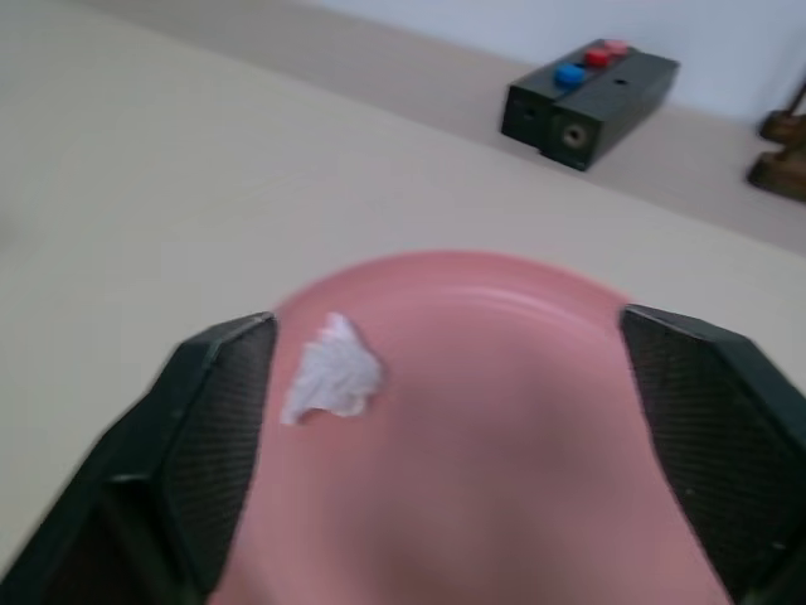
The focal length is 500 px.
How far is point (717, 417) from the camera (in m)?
0.07
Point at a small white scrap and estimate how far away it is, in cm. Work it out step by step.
Position in the image: (340, 374)
Endpoints: (300, 365), (374, 391)
Size in the image = √((374 - 300)² + (391 - 365)²) = 78 px
Physical size ≈ 3.3 cm
Depth = focal length × physical size / size in the image = 500 × 3.3 / 78 = 21.2 cm
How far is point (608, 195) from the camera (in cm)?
36.2
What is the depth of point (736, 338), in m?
0.07
